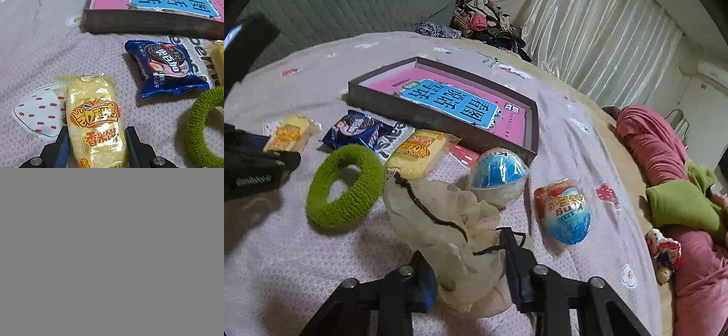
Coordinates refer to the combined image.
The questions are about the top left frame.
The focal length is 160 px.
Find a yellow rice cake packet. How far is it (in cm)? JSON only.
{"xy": [95, 127], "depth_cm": 10.8}
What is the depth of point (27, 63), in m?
0.174
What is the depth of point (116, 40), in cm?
19.3
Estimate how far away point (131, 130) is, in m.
0.111
